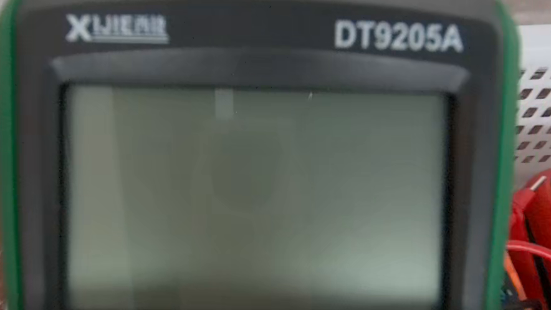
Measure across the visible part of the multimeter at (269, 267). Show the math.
True size ≈ 8.0 cm
Edge pixels: (6, 267), (502, 267)
Apparent size = 502 − 6 = 496 px
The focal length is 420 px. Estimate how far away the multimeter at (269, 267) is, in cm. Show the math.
Distance from the camera = focal length × true size ÷ apparent size = 420 × 8.0 ÷ 496 = 6.8 cm
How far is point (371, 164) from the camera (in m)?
0.067
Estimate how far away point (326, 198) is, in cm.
6.8
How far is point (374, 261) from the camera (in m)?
0.068
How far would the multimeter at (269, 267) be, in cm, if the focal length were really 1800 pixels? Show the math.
Distance from the camera = focal length × true size ÷ apparent size = 1800 × 8.0 ÷ 496 = 29.0 cm
